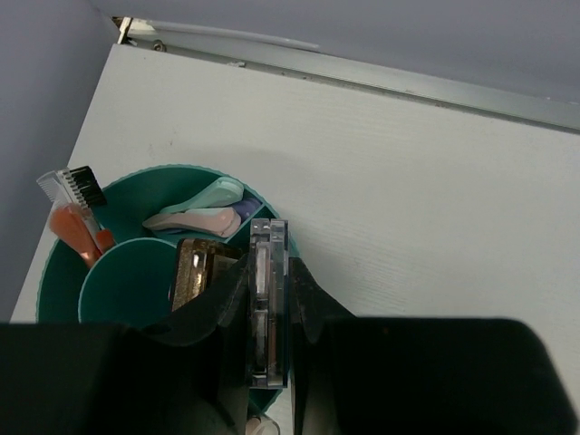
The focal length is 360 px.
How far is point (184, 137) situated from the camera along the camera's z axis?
0.993ft

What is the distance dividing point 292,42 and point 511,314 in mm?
282

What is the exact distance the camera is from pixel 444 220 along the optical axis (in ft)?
0.867

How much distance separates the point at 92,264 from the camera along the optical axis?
173mm

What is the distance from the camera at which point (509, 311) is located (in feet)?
0.814

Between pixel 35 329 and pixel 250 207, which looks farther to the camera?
pixel 250 207

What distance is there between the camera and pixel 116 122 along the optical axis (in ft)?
1.028

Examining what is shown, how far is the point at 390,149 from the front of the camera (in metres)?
0.279

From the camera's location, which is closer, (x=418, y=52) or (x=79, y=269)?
(x=79, y=269)

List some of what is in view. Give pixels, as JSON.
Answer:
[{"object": "clear-edged case", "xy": [268, 272]}]

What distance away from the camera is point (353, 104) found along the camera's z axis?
288 mm

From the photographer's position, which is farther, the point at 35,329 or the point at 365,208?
the point at 365,208

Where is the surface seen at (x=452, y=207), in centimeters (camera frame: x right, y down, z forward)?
(12.5, -1.1, 26.5)

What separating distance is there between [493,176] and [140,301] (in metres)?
0.259

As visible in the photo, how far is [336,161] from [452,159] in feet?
0.291

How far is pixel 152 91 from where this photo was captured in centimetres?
31.4

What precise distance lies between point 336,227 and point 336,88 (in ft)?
0.383

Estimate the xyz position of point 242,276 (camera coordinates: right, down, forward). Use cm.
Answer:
(-1.4, 1.8, 11.6)
